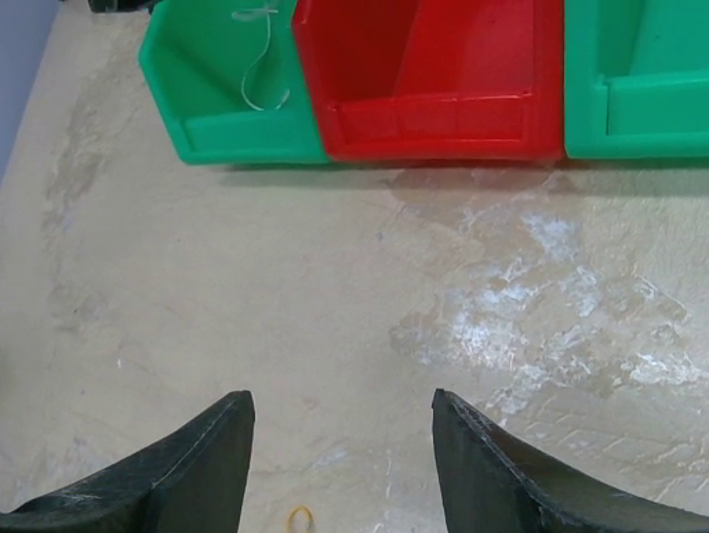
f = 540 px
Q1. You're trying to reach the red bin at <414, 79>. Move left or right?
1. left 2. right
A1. 2.

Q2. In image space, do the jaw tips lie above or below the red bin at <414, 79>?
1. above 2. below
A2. 2.

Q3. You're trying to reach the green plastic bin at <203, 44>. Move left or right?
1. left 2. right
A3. 1.

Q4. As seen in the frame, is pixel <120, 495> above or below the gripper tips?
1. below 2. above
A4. 1.

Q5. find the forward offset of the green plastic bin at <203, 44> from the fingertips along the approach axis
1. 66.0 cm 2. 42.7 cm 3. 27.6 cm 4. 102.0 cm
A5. 3.

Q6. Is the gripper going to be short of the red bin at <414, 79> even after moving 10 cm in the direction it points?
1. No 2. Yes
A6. 2.

